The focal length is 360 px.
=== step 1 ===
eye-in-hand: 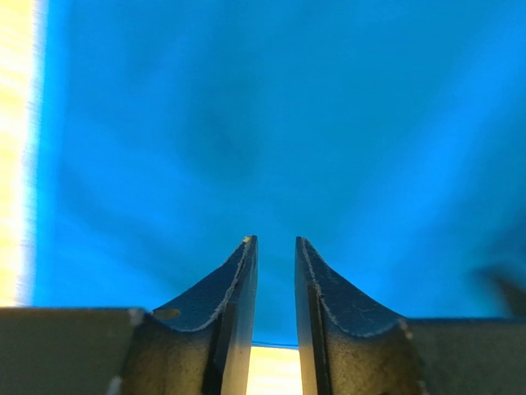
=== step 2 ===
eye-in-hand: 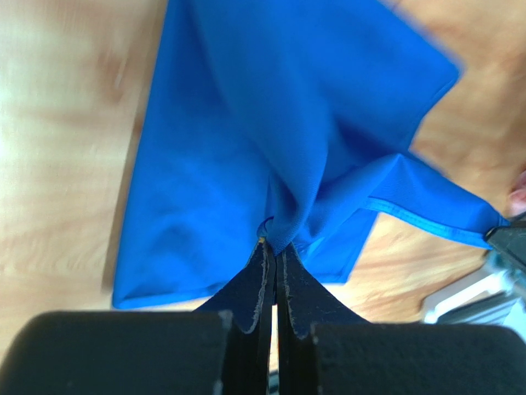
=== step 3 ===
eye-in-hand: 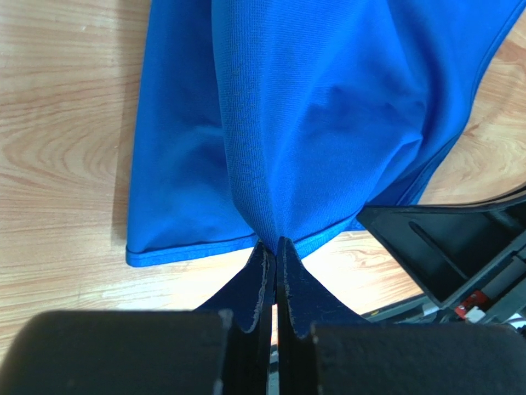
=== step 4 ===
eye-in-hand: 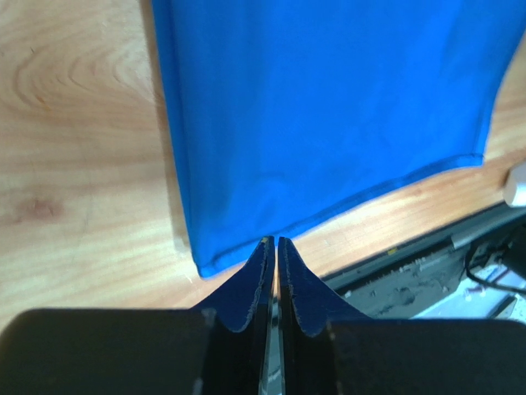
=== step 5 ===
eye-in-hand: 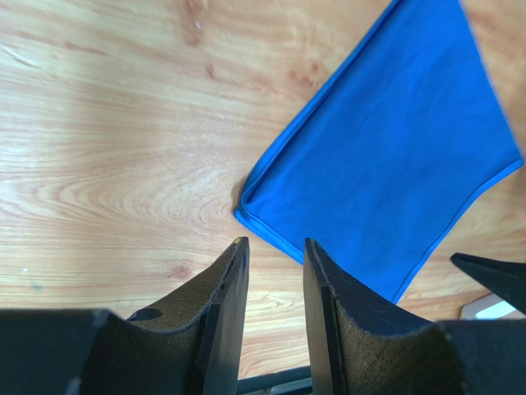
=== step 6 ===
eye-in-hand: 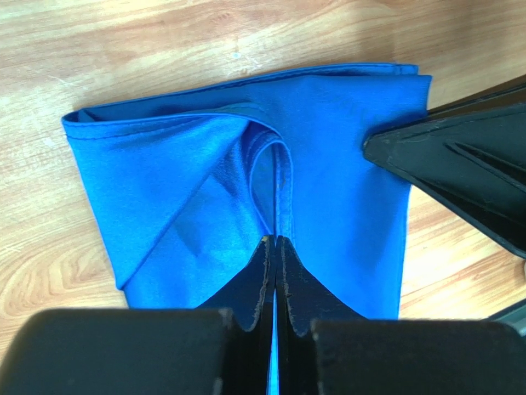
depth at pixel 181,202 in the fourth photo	0.174 metres
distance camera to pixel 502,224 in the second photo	0.242 metres
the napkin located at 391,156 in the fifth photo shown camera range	0.320 metres
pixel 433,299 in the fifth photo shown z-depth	0.442 metres
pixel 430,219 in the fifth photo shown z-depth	0.378 metres
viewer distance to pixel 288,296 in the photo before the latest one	0.322 metres
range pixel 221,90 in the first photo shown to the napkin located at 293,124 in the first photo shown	0.037 metres
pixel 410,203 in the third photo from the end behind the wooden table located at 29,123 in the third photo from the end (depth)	0.167 metres
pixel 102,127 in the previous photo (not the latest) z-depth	0.208 metres
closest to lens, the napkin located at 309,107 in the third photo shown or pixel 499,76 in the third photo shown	the napkin located at 309,107 in the third photo shown
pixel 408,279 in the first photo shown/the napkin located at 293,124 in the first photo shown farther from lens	pixel 408,279 in the first photo shown
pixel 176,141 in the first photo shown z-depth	0.168 metres
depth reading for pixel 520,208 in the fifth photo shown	0.465 metres
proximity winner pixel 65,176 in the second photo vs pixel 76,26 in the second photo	pixel 76,26 in the second photo
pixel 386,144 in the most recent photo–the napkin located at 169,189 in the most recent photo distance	0.096 metres
